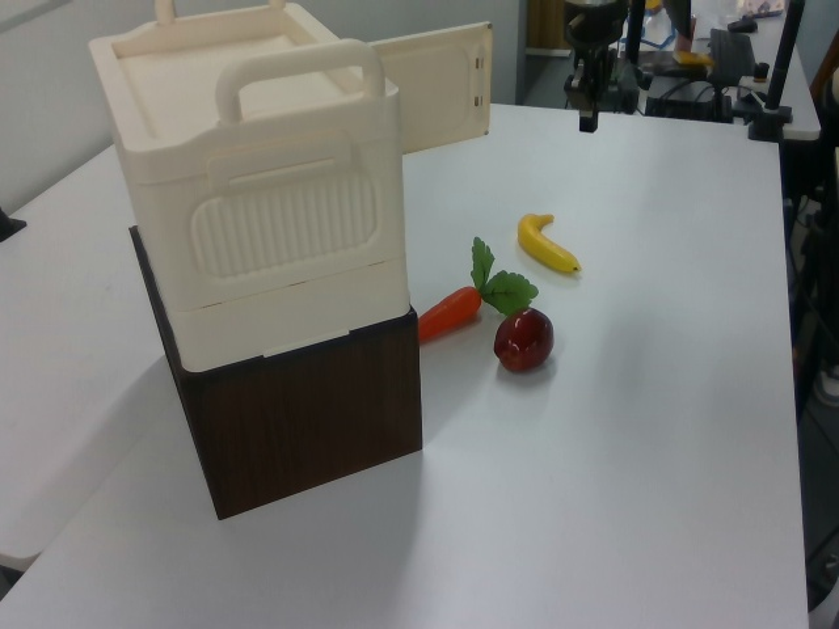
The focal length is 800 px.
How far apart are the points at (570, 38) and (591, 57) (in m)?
0.04
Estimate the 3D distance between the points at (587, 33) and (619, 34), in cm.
4.4
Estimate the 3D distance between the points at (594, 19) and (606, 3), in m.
0.02
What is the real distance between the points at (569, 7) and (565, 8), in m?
0.005
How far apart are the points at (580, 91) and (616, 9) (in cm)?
10.3
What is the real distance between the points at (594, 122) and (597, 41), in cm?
12.6
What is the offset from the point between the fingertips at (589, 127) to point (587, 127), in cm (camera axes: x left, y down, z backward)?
0.5, 0.4, 1.6
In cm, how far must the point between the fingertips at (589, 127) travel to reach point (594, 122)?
1.9
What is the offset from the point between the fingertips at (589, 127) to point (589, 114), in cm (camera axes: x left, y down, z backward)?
0.6, -1.1, 3.0
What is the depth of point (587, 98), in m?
1.03
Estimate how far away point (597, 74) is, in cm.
102.9
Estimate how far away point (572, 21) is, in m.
0.99
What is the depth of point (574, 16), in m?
0.98
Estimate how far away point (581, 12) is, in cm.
97.5
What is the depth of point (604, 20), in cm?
97.2
